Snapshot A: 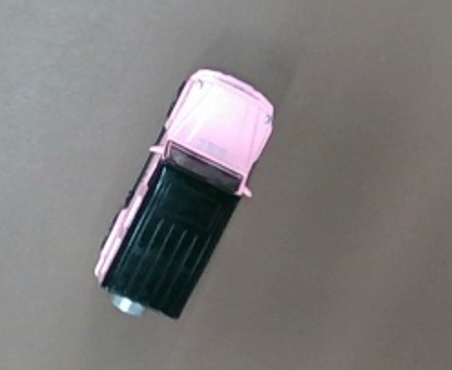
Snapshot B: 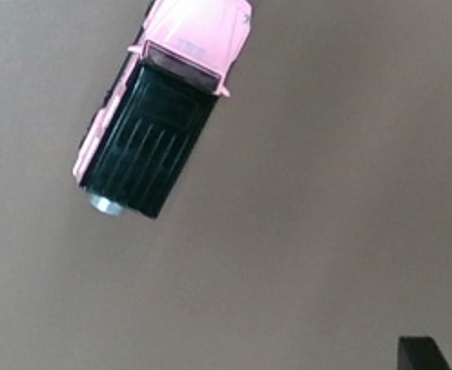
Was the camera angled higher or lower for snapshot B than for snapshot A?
lower
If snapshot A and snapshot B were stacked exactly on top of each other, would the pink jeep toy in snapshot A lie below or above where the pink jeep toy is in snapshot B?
below
